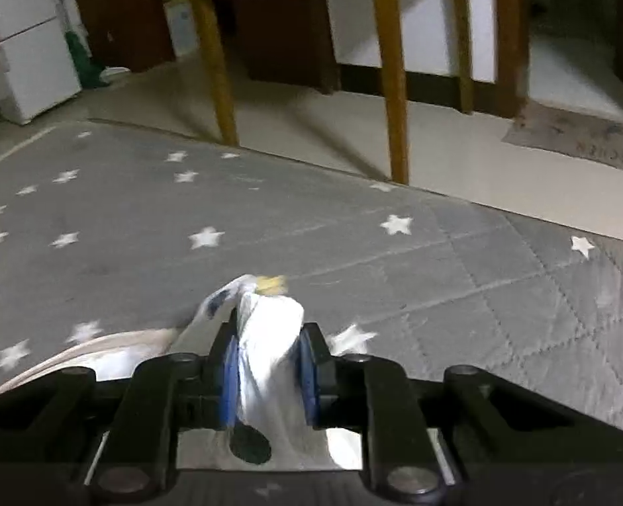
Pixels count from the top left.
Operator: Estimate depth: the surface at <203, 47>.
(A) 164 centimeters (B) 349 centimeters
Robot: A
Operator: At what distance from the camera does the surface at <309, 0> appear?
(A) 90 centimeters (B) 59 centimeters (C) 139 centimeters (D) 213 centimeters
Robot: D
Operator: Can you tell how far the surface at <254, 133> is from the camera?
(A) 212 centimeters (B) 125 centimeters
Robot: A
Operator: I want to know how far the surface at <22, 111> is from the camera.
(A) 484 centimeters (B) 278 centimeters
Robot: B
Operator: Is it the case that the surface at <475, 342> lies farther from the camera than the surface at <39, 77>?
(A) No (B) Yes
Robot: A
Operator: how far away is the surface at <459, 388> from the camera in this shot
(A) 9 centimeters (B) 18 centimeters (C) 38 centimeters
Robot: A
